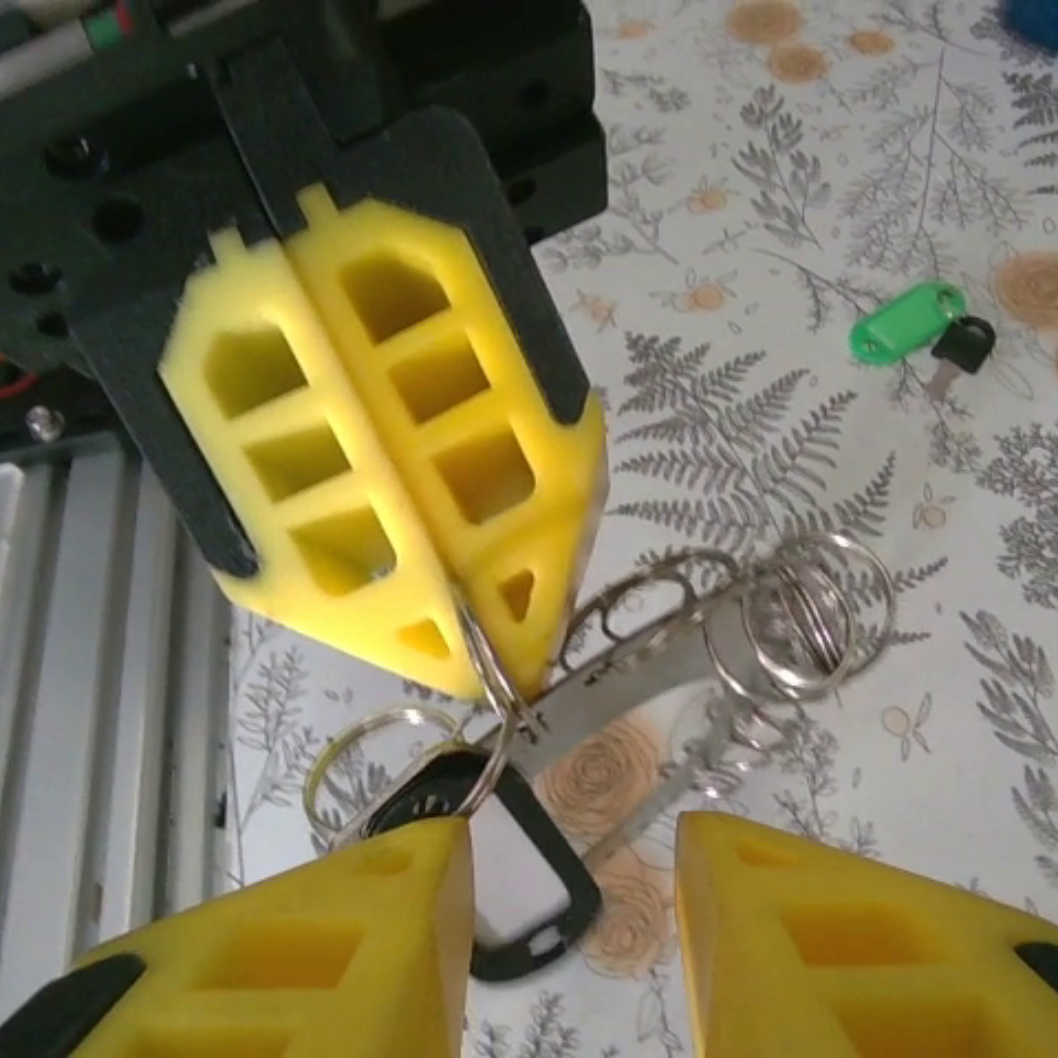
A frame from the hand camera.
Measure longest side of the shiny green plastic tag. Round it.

5 centimeters

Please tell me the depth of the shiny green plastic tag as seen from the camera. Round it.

32 centimeters

